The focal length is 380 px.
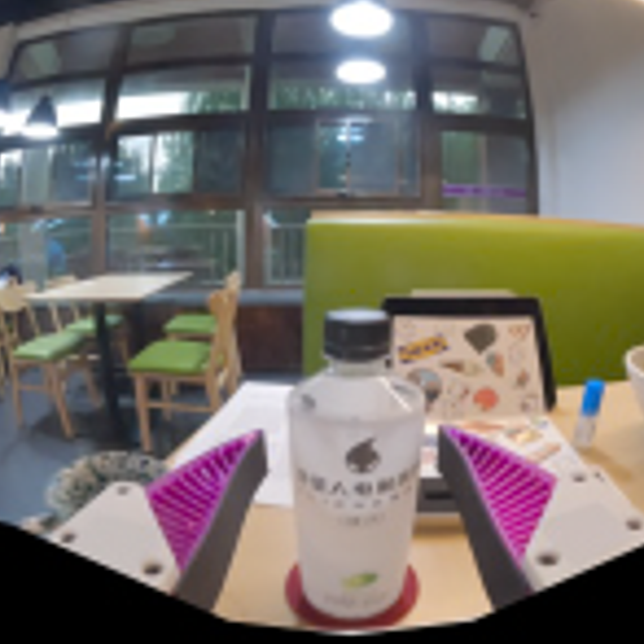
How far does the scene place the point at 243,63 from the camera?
254.4cm

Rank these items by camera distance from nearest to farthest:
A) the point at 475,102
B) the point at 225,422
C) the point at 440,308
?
the point at 225,422, the point at 440,308, the point at 475,102

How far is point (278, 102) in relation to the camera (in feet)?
8.616

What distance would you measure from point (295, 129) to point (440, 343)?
2.644 metres

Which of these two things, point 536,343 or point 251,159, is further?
point 251,159

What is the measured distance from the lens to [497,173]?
261.6 cm

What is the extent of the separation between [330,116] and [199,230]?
4.465ft

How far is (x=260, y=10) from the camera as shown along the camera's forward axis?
237.9 cm

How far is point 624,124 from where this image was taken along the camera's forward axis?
1299 millimetres

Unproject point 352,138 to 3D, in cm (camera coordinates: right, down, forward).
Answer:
(21.6, -138.7, 265.8)

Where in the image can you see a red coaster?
(300,593)

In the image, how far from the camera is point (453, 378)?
0.499 metres

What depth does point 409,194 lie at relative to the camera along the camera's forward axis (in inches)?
106.97

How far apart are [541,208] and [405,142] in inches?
46.79

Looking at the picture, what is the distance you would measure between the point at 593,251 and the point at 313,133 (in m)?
2.285

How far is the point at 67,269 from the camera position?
9.260ft

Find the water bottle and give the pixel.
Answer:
(352, 466)

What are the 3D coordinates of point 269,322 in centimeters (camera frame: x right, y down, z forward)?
(-37.4, 0.3, 270.4)

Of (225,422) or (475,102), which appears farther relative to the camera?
(475,102)
